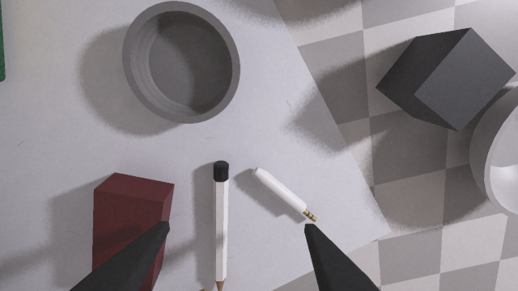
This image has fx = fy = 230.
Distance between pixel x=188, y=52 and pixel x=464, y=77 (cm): 12.8
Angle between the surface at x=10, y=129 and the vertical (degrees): 90
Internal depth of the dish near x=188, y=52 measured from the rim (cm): 1.2
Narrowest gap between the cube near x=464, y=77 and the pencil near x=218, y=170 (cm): 9.6
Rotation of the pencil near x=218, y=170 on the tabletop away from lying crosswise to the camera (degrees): 86
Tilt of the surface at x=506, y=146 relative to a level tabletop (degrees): 0
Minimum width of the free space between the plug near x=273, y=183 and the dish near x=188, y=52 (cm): 4.2
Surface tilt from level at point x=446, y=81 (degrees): 0
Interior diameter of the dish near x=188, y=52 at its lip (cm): 4.7
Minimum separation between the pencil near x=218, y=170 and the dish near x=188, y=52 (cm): 2.8
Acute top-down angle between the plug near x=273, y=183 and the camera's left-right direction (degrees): 43
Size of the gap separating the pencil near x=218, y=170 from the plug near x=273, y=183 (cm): 1.4
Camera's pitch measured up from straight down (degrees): 20
